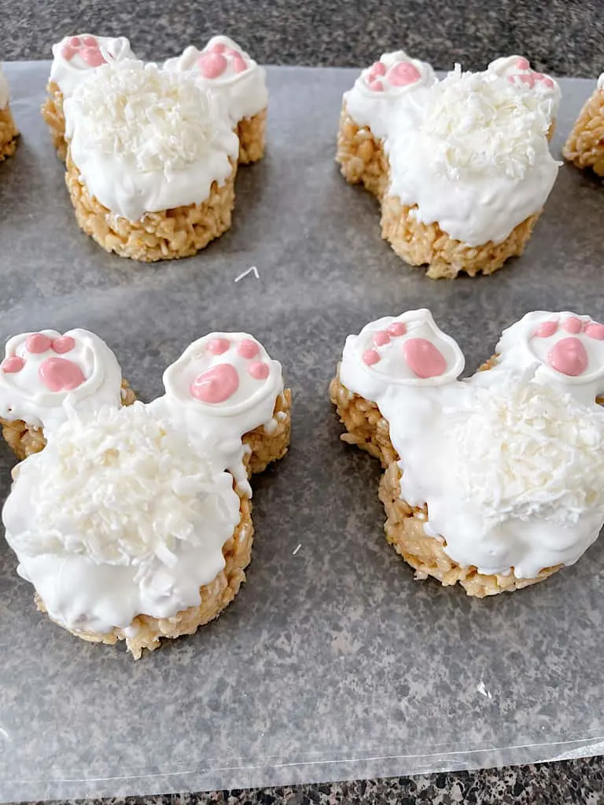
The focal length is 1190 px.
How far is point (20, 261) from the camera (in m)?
0.487
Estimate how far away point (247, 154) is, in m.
0.525
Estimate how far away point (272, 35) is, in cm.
59.8
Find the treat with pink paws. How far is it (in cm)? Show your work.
Position in the image: (451, 159)
Endpoints: (371, 65), (524, 247)
Span in pixels = sqrt((524 - 371)^2 + (247 - 65)^2) = 238 px
Actual span ≈ 9.5 cm
Distance = focal length * actual span / span in pixels = 1190 * 9.5 / 238 = 47.5 cm
